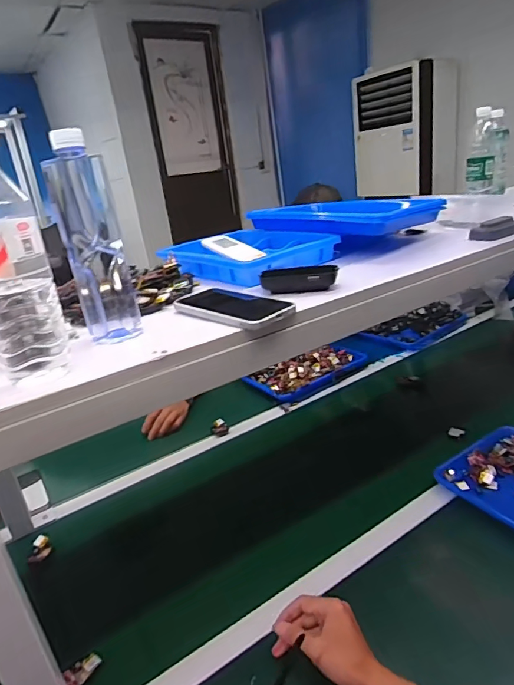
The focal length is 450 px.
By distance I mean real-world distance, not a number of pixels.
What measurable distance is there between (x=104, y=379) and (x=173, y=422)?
64.8 centimetres

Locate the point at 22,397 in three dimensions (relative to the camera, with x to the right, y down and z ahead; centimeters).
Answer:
(-22.0, 5.1, 42.1)

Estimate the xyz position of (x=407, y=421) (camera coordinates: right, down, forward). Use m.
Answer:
(0.508, 0.269, 1.521)

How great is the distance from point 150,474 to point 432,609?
60.5 centimetres

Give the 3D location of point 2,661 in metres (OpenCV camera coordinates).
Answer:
(-0.234, 0.293, 0.412)

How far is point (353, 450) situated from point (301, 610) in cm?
103.8

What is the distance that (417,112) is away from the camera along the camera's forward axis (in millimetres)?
2170

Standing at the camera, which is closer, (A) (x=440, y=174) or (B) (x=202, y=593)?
(B) (x=202, y=593)

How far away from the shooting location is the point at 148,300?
631 millimetres

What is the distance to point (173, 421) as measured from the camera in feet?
3.538

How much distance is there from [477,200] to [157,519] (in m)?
1.268

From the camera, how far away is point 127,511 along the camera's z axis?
1319 mm

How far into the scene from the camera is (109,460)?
1.063 m

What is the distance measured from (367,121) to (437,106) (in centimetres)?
36.1

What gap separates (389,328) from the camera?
148.8 cm

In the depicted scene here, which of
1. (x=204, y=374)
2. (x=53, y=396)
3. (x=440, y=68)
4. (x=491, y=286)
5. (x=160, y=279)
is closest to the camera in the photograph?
(x=53, y=396)

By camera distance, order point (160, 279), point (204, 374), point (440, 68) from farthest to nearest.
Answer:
point (440, 68) → point (204, 374) → point (160, 279)

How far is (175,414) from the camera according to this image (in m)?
1.081

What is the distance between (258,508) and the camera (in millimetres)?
1513

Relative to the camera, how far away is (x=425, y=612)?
60.1 cm

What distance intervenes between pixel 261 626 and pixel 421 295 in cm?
118.5

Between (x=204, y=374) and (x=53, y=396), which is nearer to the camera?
(x=53, y=396)

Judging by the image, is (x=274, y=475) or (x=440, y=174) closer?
(x=274, y=475)
